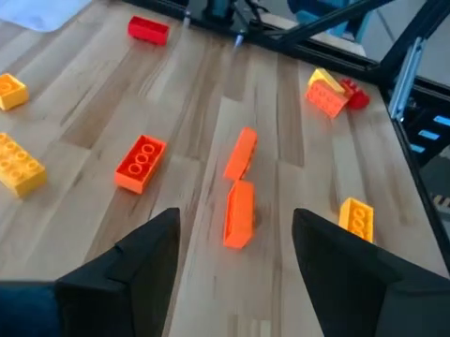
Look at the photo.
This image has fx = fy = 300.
(1) With x increasing to the right across the image, is the x-coordinate of the yellow-orange block at pixel (8, 162) greater than that of the orange block at pixel (240, 200)?
Solution: No
(2) If someone at the camera is told to take the rightmost of the two, which do they pick, the orange block at pixel (240, 200) or the yellow-orange block at pixel (8, 162)?
Solution: The orange block
